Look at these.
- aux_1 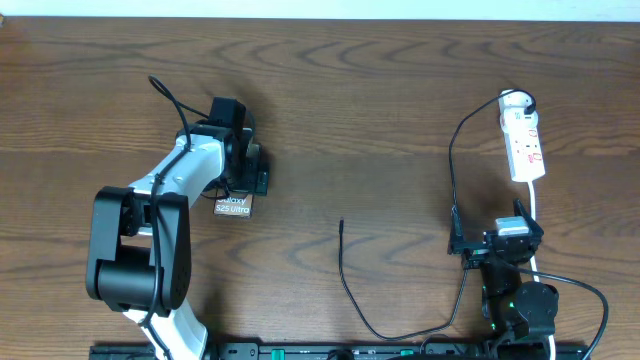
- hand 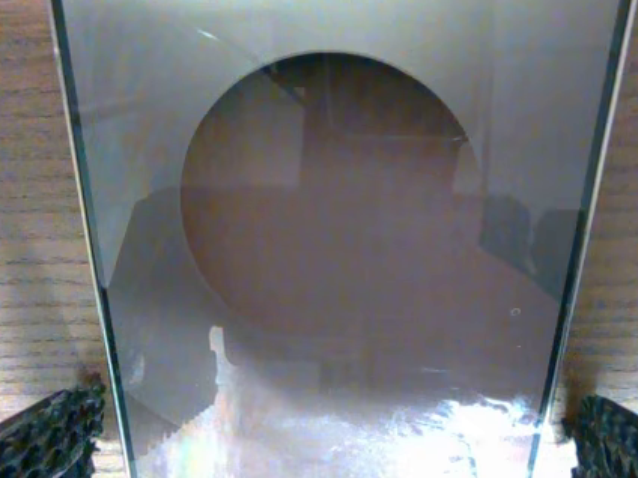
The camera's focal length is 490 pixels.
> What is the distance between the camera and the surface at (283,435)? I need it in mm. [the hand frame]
Roughly 95 millimetres.
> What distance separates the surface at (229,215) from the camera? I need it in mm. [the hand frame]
It's about 82 millimetres away.
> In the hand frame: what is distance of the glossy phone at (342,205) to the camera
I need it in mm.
Close to 80 millimetres.
